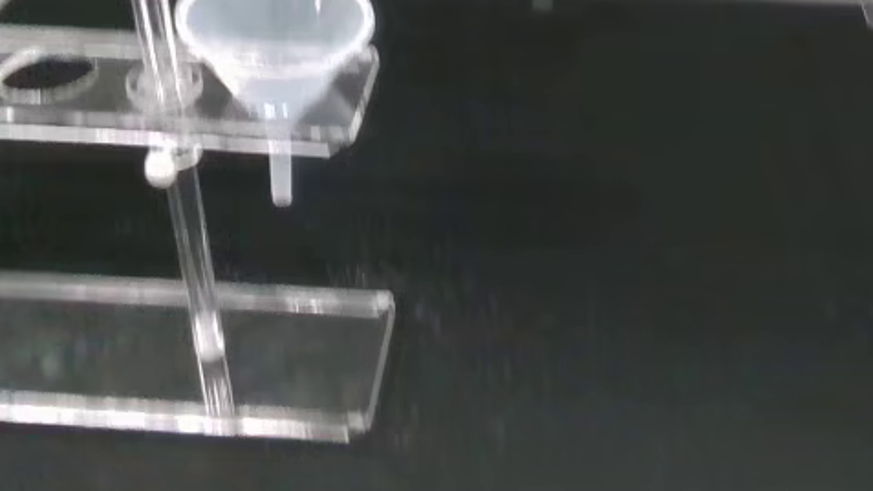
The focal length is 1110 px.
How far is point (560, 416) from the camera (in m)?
0.615
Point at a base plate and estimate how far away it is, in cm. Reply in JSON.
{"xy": [39, 349], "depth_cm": 64.2}
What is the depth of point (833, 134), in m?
0.854
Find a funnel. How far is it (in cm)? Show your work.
Position in the image: (275, 28)
Endpoints: (235, 96), (373, 16)
Size in the image = sqrt((373 - 235)^2 + (96 - 16)^2) = 160 px
Real size ≈ 7.3 cm
Depth = focal length * real size / size in the image = 1110 * 7.3 / 160 = 50.6 cm
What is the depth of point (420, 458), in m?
0.589
